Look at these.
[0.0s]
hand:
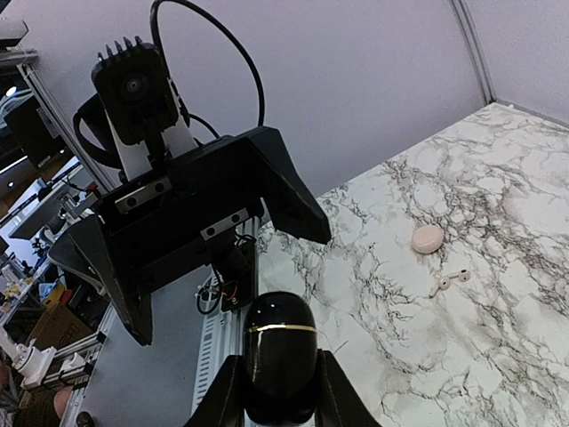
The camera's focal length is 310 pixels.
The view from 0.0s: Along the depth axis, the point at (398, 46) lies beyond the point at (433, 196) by 126 millimetres.
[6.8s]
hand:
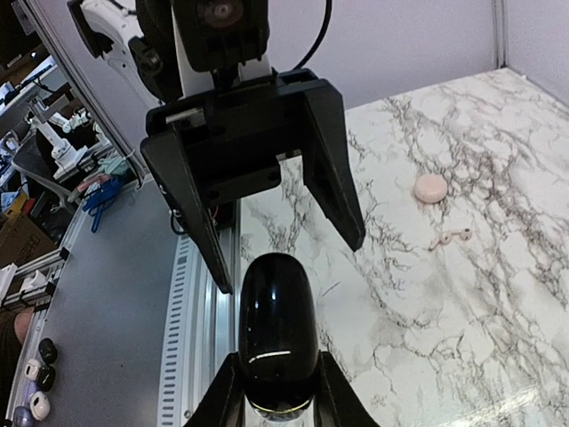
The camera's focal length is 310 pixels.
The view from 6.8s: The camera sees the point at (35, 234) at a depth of 2122 millimetres.
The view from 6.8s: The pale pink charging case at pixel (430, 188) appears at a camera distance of 394 millimetres.
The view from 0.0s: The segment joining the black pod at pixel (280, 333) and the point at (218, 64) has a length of 668 millimetres.
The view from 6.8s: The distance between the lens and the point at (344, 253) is 395 millimetres.
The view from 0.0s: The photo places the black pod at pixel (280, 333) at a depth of 79 millimetres.
